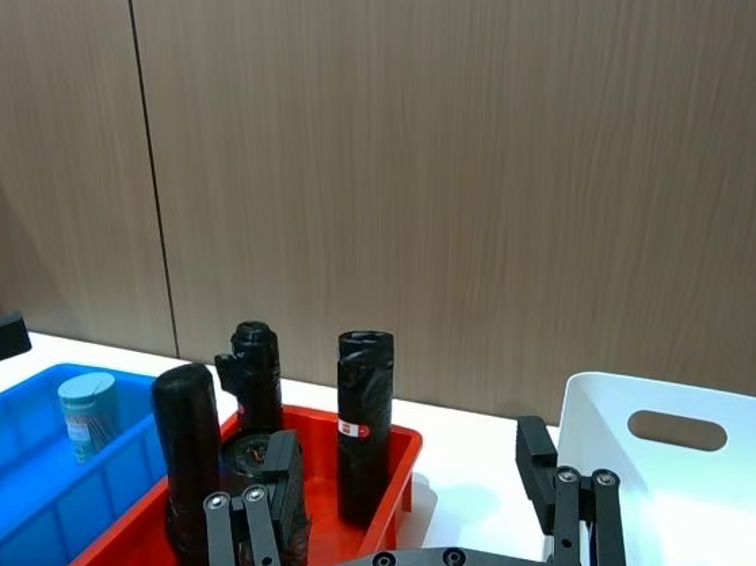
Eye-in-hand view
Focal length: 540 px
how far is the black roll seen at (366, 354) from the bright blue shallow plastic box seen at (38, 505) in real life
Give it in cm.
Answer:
26 cm
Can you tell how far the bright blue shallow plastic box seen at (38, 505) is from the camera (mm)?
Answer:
379 mm
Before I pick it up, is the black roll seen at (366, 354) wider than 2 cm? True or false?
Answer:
true
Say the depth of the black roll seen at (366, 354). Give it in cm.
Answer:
42 cm
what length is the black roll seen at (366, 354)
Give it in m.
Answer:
0.17 m
